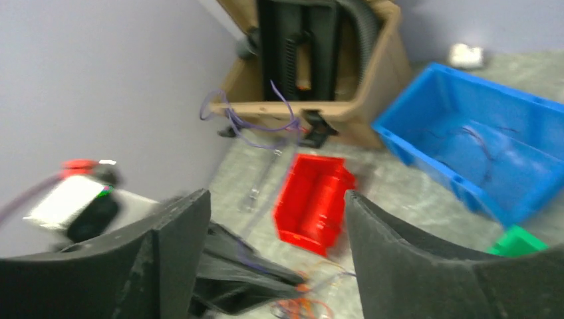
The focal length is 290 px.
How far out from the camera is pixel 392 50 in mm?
527

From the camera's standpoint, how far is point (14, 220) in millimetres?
605

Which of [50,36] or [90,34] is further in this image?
[90,34]

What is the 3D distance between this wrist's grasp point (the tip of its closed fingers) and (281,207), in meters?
0.44

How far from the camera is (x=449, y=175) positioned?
38.6 cm

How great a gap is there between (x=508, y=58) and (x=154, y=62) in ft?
2.64

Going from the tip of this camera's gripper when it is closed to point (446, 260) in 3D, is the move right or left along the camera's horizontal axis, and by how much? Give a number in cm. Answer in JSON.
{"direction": "right", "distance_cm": 3.7}

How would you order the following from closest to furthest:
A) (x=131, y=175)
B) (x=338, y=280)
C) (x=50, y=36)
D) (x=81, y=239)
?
(x=81, y=239) → (x=338, y=280) → (x=50, y=36) → (x=131, y=175)

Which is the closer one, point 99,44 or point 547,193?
point 547,193

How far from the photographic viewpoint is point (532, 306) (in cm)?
4.0

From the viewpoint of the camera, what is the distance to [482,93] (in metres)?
0.43

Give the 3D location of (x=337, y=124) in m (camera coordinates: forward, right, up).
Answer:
(0.523, 0.091, 0.061)

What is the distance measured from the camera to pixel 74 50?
0.64m

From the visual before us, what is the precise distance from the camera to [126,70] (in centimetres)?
71.9

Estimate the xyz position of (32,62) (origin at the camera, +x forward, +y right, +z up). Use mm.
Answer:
(595, -531, 200)

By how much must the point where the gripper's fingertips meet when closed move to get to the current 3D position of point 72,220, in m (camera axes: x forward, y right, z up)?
(0.036, -0.133, -0.022)

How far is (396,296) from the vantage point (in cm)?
8.0

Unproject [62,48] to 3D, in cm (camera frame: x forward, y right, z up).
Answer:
(62.6, -49.4, 24.0)

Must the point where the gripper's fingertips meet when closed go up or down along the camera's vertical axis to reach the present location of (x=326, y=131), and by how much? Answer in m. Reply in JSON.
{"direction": "up", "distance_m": 0.068}

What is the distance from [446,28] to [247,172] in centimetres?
57.7

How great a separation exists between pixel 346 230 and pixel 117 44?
689mm

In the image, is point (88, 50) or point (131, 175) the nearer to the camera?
point (88, 50)

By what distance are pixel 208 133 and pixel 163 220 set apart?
0.83 metres

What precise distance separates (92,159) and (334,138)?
1.903 ft

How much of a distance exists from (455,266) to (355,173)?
0.57 m

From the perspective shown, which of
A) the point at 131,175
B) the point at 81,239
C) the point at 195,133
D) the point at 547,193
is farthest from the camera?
the point at 195,133

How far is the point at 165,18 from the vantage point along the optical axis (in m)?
0.77
